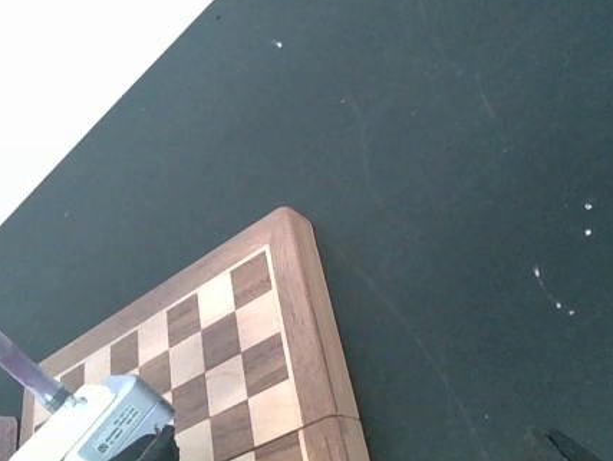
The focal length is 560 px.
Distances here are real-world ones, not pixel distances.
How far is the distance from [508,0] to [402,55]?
0.247ft

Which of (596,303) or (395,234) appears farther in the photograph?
(395,234)

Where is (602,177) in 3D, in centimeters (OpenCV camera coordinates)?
(14.7, -2.6, 27.3)

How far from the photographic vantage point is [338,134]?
39.9 cm

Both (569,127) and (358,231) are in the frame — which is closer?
(569,127)

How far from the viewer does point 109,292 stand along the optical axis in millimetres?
494

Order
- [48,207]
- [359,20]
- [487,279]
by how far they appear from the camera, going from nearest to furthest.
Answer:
1. [487,279]
2. [359,20]
3. [48,207]

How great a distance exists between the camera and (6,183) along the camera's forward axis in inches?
27.94

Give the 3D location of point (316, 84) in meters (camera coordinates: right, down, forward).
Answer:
(0.008, -0.111, 0.437)

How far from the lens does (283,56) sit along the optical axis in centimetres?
47.7

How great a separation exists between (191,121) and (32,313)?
0.820 feet

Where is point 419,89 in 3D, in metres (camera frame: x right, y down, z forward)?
(0.074, -0.091, 0.370)

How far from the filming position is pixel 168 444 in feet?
0.29

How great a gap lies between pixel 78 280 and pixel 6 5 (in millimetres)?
281

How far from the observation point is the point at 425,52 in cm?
38.1

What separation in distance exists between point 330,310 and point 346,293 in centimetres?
1.4

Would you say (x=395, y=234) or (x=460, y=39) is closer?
(x=395, y=234)

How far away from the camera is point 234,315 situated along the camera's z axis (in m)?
0.35

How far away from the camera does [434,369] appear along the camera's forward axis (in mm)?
285

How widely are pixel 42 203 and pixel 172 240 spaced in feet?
0.87

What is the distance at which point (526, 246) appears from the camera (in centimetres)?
28.3

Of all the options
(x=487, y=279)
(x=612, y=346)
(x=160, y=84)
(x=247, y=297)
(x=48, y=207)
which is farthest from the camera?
(x=48, y=207)

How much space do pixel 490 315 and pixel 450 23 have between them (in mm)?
205
